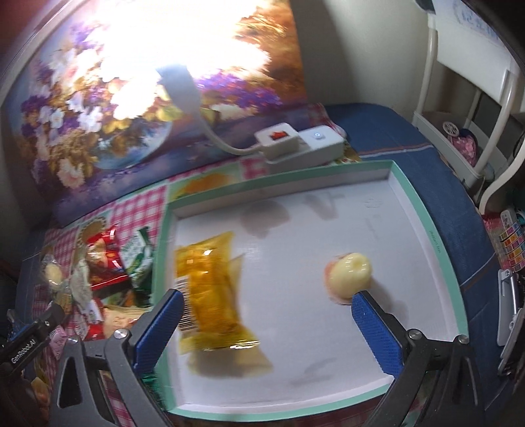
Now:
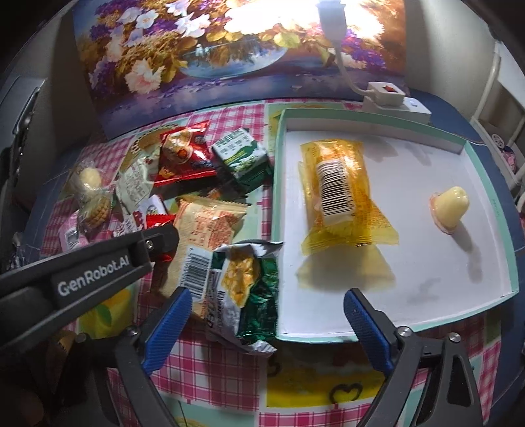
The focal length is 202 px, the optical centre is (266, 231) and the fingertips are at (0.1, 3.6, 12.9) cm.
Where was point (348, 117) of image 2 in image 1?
[231, 191]
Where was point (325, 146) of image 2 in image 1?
[182, 258]
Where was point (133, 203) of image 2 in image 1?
[83, 301]
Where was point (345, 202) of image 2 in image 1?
[191, 321]
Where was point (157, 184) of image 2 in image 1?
[93, 288]
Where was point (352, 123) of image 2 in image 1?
[237, 195]
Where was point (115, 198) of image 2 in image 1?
[72, 295]
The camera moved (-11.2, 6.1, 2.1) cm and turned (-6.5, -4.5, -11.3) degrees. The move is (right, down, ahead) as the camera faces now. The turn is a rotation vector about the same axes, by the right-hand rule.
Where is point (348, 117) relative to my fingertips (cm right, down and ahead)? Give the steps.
Same point in image 1: (231, 191)
Lens distortion: too large to triangulate
Estimated depth ≈ 20.2 cm
Right of the camera ≈ 10.0 cm
Down from the camera ≈ -13.7 cm
Offset = (right, down, depth) − fingertips = (10.0, -13.7, 20.2) − (0.1, 3.6, 12.9) = (9.9, -17.3, 7.3) cm
Would the fingertips close on that exact spot? no
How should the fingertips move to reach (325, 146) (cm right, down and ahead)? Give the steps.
Same point in image 1: (182, 258)
Lens distortion: too large to triangulate
Estimated depth ≈ 15.2 cm
Right of the camera ≈ 4.9 cm
Down from the camera ≈ -7.0 cm
Offset = (right, down, depth) − fingertips = (4.9, -7.0, 15.2) − (0.1, 3.6, 12.9) = (4.8, -10.6, 2.3) cm
Would the fingertips close on that exact spot? no
